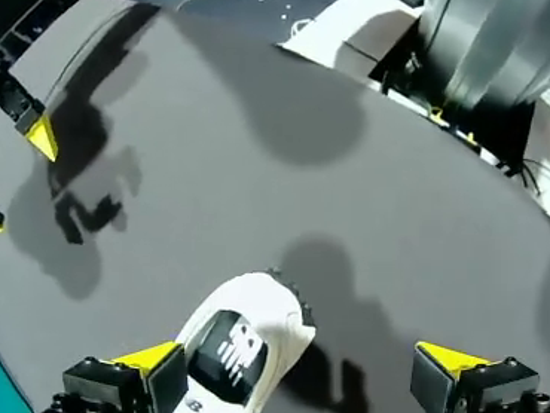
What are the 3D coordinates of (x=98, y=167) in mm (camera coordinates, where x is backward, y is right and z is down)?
(-361, -229, -55)

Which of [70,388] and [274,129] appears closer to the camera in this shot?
[70,388]

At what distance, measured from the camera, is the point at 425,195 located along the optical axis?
311mm

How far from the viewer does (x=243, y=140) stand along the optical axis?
35.1 centimetres

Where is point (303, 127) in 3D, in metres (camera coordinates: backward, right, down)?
(-0.351, 0.031, -0.091)

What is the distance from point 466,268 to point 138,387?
0.32 meters

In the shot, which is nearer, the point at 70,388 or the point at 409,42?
the point at 70,388

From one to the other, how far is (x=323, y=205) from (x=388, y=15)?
70.2cm

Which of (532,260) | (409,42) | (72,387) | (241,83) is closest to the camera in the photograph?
(72,387)

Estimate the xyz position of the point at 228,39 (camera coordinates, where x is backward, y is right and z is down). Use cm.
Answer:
(-41.4, -7.4, -24.5)

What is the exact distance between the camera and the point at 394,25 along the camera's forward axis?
0.69m

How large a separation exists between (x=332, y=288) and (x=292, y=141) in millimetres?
165

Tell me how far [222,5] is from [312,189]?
1.74 m

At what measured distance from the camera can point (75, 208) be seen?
13.60 inches

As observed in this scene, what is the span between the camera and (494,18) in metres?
0.37

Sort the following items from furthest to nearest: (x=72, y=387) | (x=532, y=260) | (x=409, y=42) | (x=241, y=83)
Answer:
1. (x=409, y=42)
2. (x=241, y=83)
3. (x=532, y=260)
4. (x=72, y=387)

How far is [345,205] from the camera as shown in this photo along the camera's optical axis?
0.32 meters

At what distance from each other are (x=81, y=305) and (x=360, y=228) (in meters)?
0.33

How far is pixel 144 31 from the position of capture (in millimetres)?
446

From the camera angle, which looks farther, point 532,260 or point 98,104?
point 98,104

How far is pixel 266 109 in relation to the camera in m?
0.36

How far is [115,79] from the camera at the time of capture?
16.23 inches
